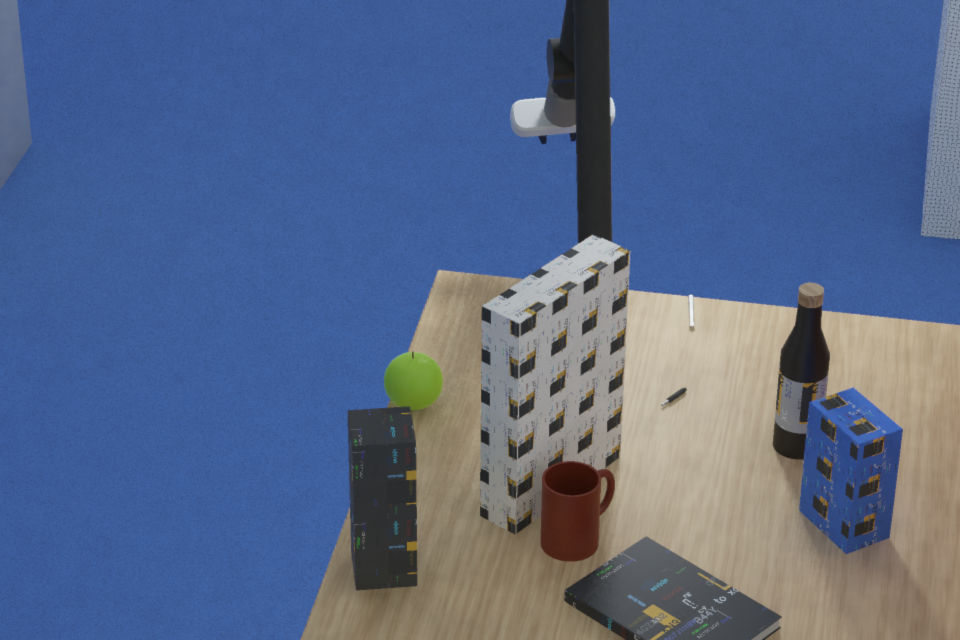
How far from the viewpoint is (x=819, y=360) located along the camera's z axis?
304.6cm

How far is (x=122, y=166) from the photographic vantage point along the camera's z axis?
5523mm

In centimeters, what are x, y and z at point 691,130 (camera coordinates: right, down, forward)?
(47.5, -42.6, 567.5)

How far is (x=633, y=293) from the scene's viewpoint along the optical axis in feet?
11.260

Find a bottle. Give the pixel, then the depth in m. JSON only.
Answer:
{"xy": [801, 373], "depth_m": 3.050}

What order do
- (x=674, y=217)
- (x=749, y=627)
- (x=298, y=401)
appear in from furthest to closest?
(x=674, y=217) → (x=298, y=401) → (x=749, y=627)

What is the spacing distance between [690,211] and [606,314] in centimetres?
244.4

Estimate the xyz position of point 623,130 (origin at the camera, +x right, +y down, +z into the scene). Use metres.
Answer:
(0.322, -0.426, 5.673)

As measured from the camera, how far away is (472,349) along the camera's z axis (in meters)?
3.317

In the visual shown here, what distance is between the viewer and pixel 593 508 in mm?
2922

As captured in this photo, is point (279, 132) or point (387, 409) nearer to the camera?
point (387, 409)

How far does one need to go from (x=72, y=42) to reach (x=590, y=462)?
325.0 centimetres

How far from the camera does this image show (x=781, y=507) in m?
3.040

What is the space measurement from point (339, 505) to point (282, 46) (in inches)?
70.31

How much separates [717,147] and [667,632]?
290.2 cm

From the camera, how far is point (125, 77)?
5.865m

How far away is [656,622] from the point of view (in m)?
2.836

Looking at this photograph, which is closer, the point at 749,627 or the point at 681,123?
the point at 749,627
